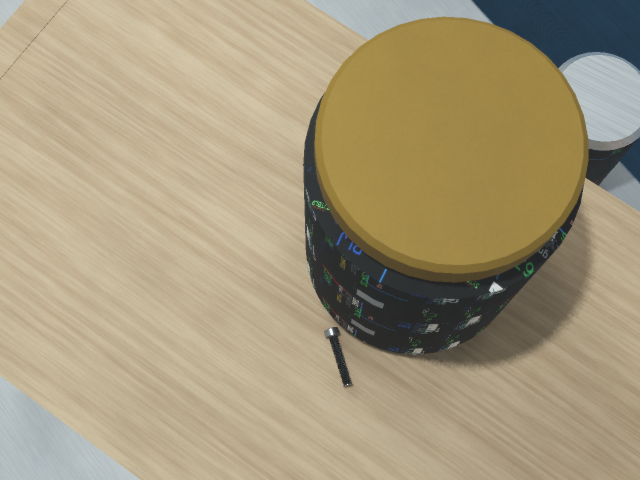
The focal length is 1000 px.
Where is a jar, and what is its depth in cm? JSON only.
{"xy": [438, 181], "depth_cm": 29.3}
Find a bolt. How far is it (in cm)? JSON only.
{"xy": [338, 354], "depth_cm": 40.7}
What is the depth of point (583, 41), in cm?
134.8
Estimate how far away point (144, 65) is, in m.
0.446
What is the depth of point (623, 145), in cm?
61.5
